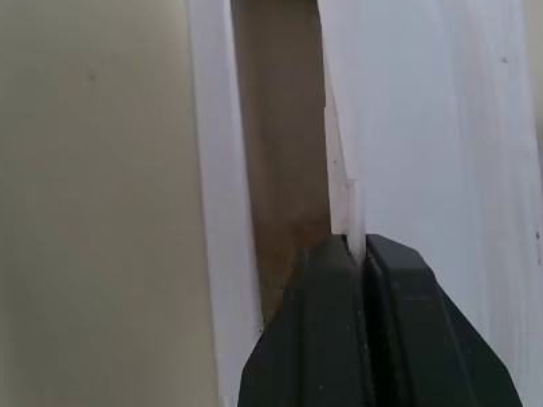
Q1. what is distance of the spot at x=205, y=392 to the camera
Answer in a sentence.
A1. It's about 0.138 m away.

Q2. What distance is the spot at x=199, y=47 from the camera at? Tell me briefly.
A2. Close to 0.161 m.

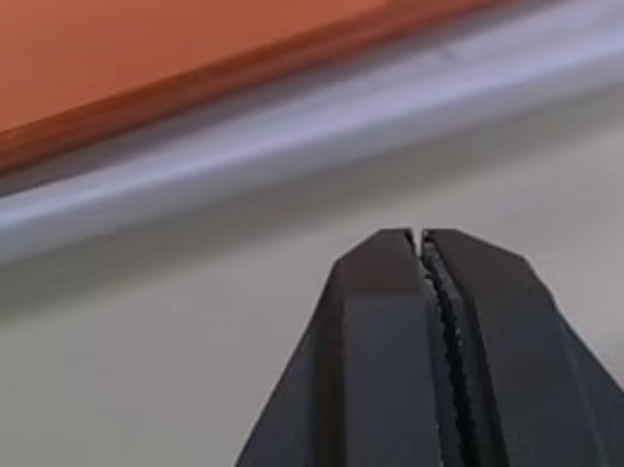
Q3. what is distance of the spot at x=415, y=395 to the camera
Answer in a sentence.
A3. It's about 0.067 m away.

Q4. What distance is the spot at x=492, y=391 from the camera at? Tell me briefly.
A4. Close to 0.067 m.

